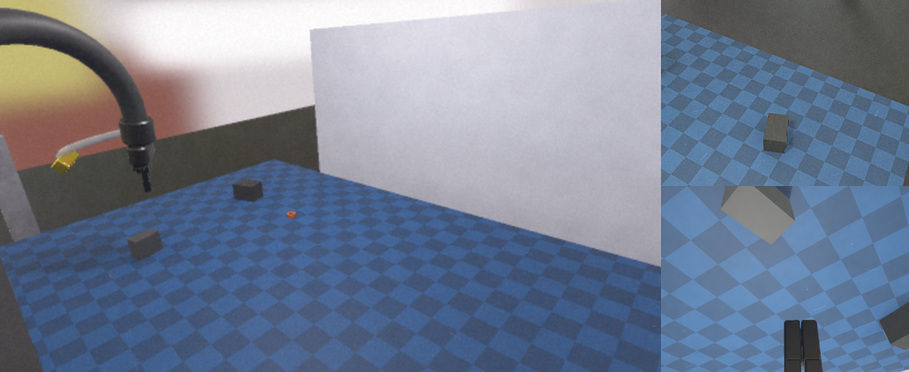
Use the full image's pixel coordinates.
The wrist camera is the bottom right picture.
farther target (the surface at (727, 264), the block seen at (757, 204)):
The surface at (727, 264).
the surface at (850, 340) range from camera:
432 millimetres.
farther from camera (the surface at (773, 211) vs the surface at (702, 239)):
The surface at (702, 239).
